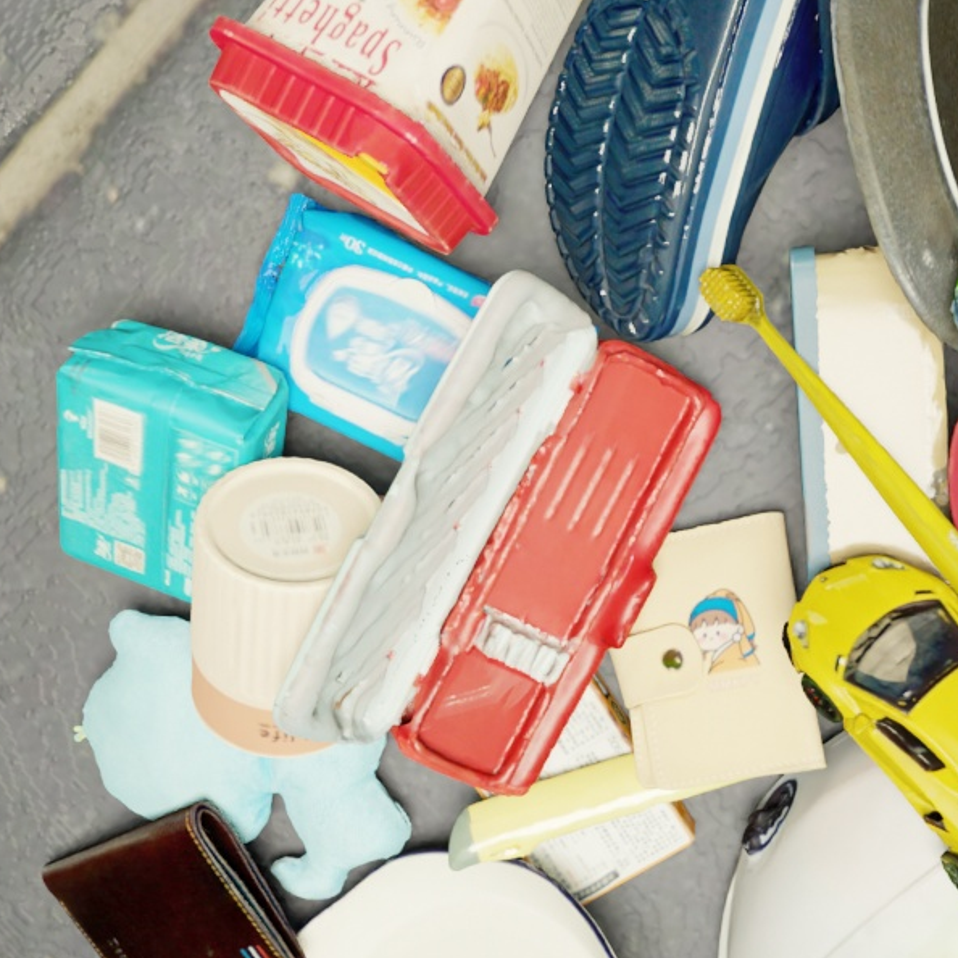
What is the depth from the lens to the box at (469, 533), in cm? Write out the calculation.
Edge pixels: (546, 282), (304, 739)
True size parallel to the image plane ≈ 21.4 cm
Size in pixels = √((546 - 304)² + (739 - 282)²) = 517 px
Focal length ≈ 1480 px
Depth = focal length × true size / size in pixels = 1480 × 21.4 / 517 = 61.3 cm
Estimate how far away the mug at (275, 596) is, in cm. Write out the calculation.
Edge pixels: (298, 457), (237, 748)
True size parallel to the image plane ≈ 12.9 cm
Size in pixels = √((298 - 237)² + (748 - 457)²) = 297 px
Depth = focal length × true size / size in pixels = 1480 × 12.9 / 297 = 64.3 cm
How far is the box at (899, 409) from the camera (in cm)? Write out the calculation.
Edge pixels: (862, 249), (879, 553)
True size parallel to the image plane ≈ 12.7 cm
Size in pixels = √((879 - 862)² + (553 - 249)²) = 304 px
Depth = focal length × true size / size in pixels = 1480 × 12.7 / 304 = 61.8 cm
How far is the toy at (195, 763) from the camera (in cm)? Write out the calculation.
Edge pixels: (99, 677), (392, 857)
True size parallel to the image plane ≈ 16.4 cm
Size in pixels = √((392 - 99)² + (857 - 677)²) = 344 px
Depth = focal length × true size / size in pixels = 1480 × 16.4 / 344 = 70.6 cm
